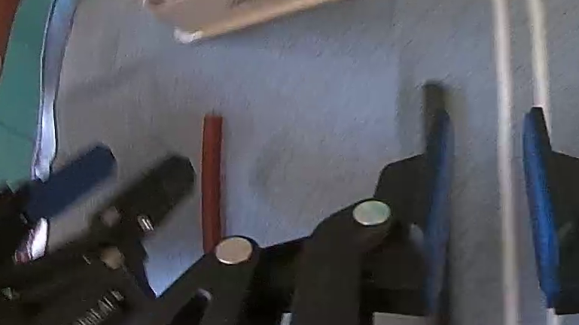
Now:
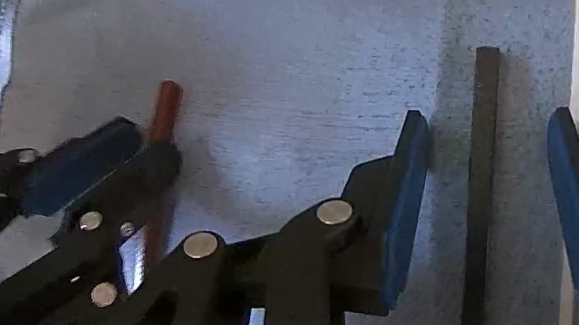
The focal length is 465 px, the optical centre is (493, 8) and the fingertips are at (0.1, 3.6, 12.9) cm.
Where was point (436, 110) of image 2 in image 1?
[395, 138]
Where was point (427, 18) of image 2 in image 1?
[385, 64]
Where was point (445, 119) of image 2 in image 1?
[402, 145]
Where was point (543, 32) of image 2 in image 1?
[475, 64]
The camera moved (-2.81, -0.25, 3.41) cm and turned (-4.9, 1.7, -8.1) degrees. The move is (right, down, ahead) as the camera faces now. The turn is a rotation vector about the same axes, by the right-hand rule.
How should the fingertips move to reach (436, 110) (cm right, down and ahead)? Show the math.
Same point in image 1: (395, 138)
Lens distortion: small
Without the rotation = (395, 138) rotated by (4.9, -1.7, 8.1) degrees = (368, 81)
Disparity in x = 368 - 436 = -68 px
Pixels from centre = 368 - 493 = -125 px
Depth = (focal length * move right - pixels from centre * move ahead) / disparity = (465 * (-2.81) - (-125) * 3.41) / (-68) = (-1306.65 - (-426.25)) / (-68) = -880.4 / (-68) = 12.9 cm
Right of the camera = (x - centre x) * depth / focal length = (436 - 493) * 12.9 / 465 = -1.6 cm
Down from the camera = (y - centre y) * depth / focal length = (110 - 8) * 12.9 / 465 = 2.8 cm
Offset = (right, down, depth) - fingertips = (-1.6, 2.8, 12.9) - (0.1, 3.6, 12.9) = (-1.7, -0.8, 0.0) cm
Between the fingers? yes
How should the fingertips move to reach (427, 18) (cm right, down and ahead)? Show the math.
Same point in image 1: (385, 64)
Lens distortion: small
Without the rotation = (385, 64) rotated by (4.9, -1.7, 8.1) degrees = (367, 8)
Disparity in x = 367 - 427 = -60 px
Pixels from centre = 367 - 493 = -126 px
Depth = (focal length * move right - pixels from centre * move ahead) / disparity = (465 * (-2.81) - (-126) * 3.41) / (-60) = (-1306.65 - (-429.66)) / (-60) = -876.99 / (-60) = 14.6 cm
Right of the camera = (x - centre x) * depth / focal length = (427 - 493) * 14.6 / 465 = -2.1 cm
Down from the camera = (y - centre y) * depth / focal length = (18 - 8) * 14.6 / 465 = 0.3 cm
Offset = (right, down, depth) - fingertips = (-2.1, 0.3, 14.6) - (0.1, 3.6, 12.9) = (-2.2, -3.3, 1.7) cm
Between the fingers? no
